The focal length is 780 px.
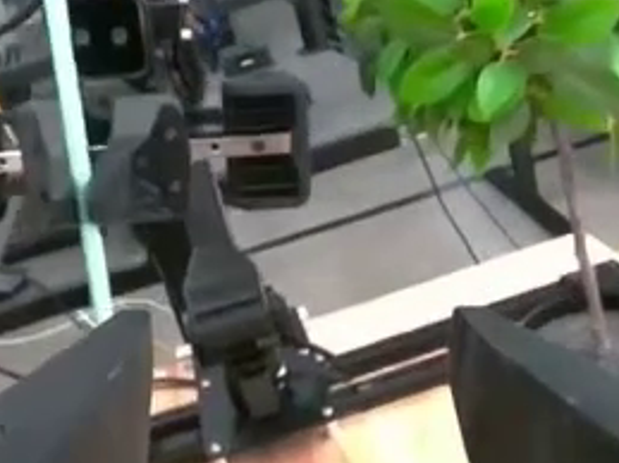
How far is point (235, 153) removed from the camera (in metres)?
0.360

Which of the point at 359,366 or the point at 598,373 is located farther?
the point at 359,366

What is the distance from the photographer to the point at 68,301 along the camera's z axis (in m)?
1.046

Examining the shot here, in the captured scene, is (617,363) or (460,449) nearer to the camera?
(617,363)

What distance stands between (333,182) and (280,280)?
92.3cm

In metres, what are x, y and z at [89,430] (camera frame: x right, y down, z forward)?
(-0.021, 0.019, 0.073)

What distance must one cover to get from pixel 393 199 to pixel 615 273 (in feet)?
8.278

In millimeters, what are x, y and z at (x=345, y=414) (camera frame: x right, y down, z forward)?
(32, 171, 744)

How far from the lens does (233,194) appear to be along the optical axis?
366 mm

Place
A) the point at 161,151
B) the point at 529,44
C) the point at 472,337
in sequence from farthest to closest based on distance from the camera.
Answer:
the point at 529,44, the point at 161,151, the point at 472,337

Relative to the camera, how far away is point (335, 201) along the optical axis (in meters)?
3.429

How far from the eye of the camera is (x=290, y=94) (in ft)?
1.202

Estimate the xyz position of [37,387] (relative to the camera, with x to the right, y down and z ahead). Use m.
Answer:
(-0.028, 0.016, 0.077)

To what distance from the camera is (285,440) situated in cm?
73.3

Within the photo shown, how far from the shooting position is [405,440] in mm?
696

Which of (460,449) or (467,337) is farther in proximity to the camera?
(460,449)

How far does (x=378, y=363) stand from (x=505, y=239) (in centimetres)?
207.6

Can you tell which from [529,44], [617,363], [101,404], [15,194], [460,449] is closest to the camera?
[101,404]

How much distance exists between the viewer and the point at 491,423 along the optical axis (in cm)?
9.6

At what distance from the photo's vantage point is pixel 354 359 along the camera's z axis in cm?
79.3

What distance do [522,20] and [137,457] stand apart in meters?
0.376

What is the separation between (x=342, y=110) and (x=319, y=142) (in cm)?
10.8

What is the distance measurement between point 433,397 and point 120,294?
1.703 ft
